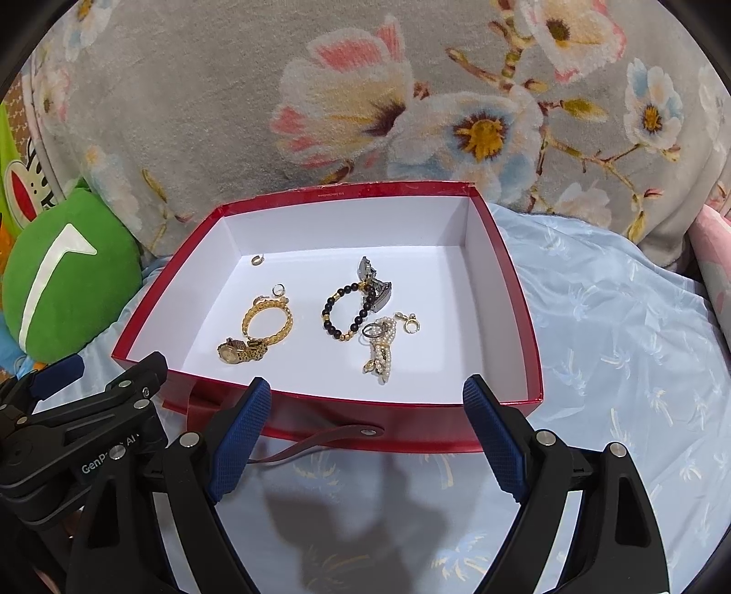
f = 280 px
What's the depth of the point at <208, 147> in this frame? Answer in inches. Approximately 11.6 inches
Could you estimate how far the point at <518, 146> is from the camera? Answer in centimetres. Approximately 29.1 centimetres
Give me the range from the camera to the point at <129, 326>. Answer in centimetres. Approximately 19.5 centimetres
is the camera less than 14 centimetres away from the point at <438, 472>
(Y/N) N
